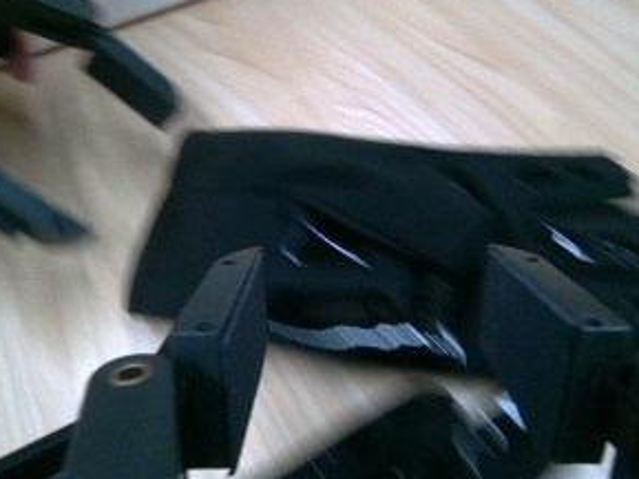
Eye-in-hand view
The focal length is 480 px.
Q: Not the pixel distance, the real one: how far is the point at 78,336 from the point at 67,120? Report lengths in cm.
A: Approximately 11.8 cm.
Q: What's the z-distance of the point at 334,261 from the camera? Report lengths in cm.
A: Somewhere near 17.8 cm.
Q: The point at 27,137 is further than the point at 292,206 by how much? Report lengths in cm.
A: The gap is 4.0 cm.
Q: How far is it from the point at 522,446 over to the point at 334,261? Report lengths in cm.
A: They're about 8.6 cm apart.
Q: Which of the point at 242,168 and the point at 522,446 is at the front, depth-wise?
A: the point at 522,446
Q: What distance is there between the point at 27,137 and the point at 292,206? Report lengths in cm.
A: Close to 13.8 cm.
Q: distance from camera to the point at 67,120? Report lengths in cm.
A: Its depth is about 23.7 cm.
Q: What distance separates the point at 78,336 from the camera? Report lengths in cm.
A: About 17.3 cm from the camera.
